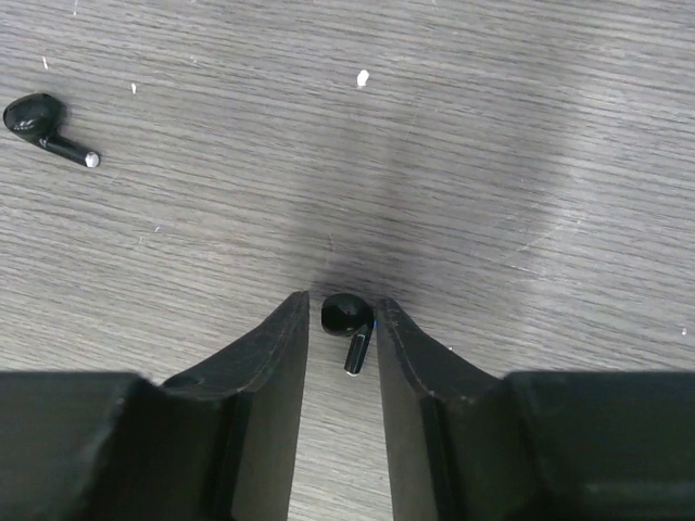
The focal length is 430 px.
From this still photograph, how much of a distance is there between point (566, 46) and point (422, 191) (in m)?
0.06

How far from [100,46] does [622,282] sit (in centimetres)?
19.2

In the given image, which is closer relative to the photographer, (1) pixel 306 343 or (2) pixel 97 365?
(1) pixel 306 343

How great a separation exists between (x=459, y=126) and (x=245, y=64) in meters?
0.07

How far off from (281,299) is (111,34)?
10.8cm

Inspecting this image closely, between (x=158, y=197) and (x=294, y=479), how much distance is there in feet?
0.40

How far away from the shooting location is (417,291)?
147mm

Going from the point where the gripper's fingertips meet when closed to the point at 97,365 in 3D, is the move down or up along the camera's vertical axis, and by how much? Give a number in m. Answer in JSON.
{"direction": "down", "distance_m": 0.026}

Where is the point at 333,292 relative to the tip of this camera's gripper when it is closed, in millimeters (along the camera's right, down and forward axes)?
(-3, -6, 2)

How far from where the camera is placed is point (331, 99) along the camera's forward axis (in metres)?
0.14

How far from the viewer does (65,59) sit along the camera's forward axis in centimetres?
14.7

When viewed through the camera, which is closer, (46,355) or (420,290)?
(420,290)

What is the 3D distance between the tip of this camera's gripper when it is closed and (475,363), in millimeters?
51

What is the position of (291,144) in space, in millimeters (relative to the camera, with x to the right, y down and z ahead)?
(-19, -38, 142)

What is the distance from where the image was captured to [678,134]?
0.407ft

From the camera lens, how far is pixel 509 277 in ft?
0.46

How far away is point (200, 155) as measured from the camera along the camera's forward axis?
14.7 cm

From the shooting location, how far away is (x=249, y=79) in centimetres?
13.9

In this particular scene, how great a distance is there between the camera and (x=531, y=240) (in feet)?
0.45

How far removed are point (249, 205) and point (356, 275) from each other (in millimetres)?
45

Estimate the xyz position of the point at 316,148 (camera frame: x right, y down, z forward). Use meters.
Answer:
(-0.011, -0.037, 0.141)

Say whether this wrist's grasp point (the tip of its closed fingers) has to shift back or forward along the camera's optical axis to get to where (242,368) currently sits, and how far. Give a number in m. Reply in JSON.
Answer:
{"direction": "back", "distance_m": 0.066}

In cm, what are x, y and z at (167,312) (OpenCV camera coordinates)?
(-7.0, 2.0, 16.3)

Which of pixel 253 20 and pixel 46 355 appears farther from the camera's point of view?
pixel 46 355

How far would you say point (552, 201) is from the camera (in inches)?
5.26
